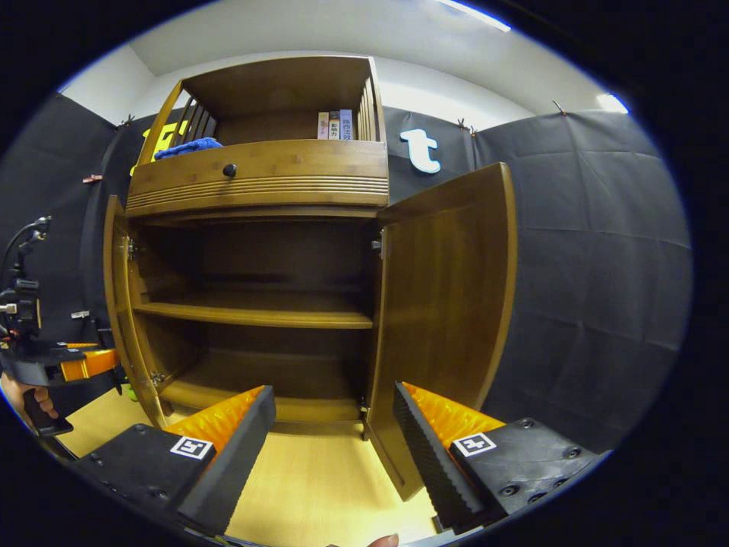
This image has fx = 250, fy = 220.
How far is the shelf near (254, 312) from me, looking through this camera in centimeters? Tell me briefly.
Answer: Maybe 46.7 cm.
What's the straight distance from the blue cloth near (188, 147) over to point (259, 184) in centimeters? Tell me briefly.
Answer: Roughly 25.4 cm.
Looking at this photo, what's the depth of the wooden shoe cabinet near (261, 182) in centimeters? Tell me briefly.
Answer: The depth is 37.9 cm.
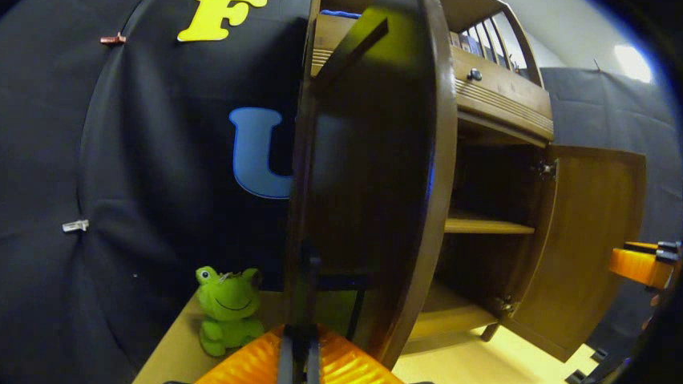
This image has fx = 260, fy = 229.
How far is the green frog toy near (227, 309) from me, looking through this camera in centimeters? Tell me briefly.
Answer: Maybe 42.5 cm.
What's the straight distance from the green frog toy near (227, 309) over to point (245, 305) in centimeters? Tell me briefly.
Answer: Roughly 4.0 cm.
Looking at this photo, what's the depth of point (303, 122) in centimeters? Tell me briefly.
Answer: The depth is 35.3 cm.
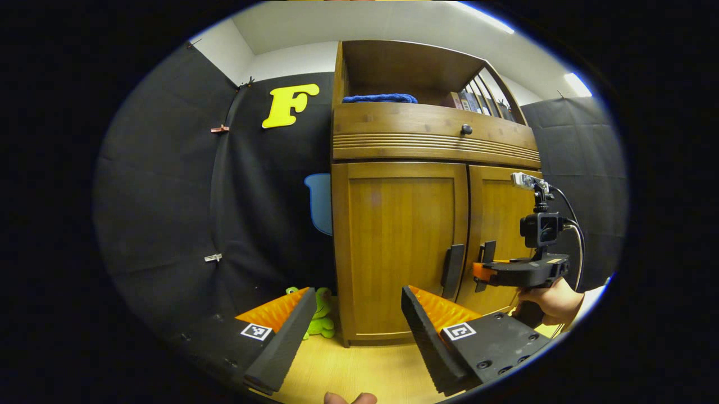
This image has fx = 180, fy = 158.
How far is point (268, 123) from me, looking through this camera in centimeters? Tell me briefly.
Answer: Maybe 73.4 cm.
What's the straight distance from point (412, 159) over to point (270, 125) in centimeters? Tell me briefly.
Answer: Roughly 76.0 cm.
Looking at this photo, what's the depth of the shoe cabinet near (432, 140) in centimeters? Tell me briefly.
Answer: The depth is 33.1 cm.
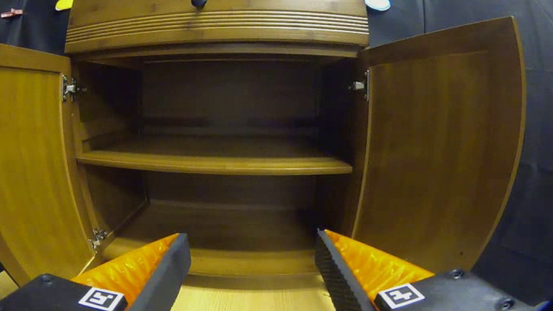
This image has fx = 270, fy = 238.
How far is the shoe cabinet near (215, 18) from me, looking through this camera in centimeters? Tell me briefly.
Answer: Maybe 34.7 cm.
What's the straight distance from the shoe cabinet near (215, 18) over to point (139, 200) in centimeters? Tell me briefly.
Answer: Roughly 68.9 cm.
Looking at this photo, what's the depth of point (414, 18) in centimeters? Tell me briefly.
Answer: The depth is 99.5 cm.
